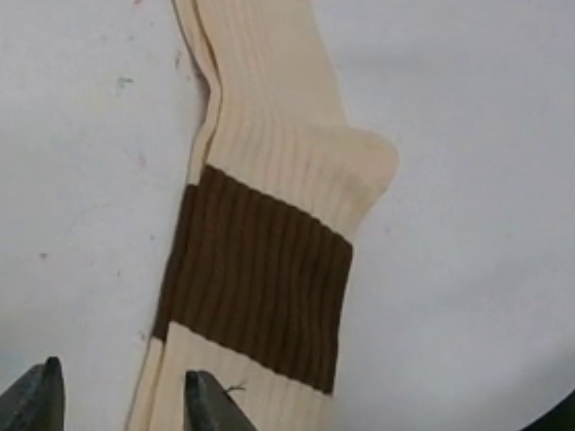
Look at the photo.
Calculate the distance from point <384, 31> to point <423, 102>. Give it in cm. 4.0 cm
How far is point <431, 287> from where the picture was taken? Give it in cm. 38.5 cm
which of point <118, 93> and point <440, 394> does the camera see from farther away Point <440, 394>
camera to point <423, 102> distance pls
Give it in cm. 43.1 cm
